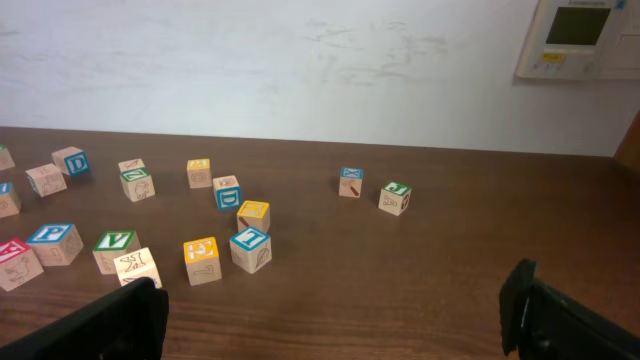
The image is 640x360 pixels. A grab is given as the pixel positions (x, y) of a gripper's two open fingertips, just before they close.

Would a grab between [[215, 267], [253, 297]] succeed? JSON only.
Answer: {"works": false, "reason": "misses"}

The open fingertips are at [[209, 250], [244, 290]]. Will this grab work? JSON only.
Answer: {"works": false, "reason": "slips"}

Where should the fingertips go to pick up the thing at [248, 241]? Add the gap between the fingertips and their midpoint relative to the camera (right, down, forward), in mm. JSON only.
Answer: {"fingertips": [[224, 242], [273, 278]], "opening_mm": 78, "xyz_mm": [-73, 83, 336]}

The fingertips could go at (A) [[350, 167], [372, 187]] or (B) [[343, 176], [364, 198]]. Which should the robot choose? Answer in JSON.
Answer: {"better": "B", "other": "slips"}

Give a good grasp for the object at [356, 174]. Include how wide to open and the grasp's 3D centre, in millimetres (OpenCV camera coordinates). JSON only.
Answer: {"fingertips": [[332, 185], [367, 189]], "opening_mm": 51, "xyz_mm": [48, 12, 476]}

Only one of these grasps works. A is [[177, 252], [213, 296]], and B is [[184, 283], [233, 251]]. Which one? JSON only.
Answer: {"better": "A", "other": "blocked"}

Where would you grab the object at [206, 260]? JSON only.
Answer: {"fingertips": [[185, 290], [220, 249]]}

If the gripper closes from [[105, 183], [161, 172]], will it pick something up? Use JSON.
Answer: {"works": true}

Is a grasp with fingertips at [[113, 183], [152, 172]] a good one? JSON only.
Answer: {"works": true}

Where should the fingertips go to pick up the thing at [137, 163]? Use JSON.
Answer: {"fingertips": [[114, 189], [157, 179]]}

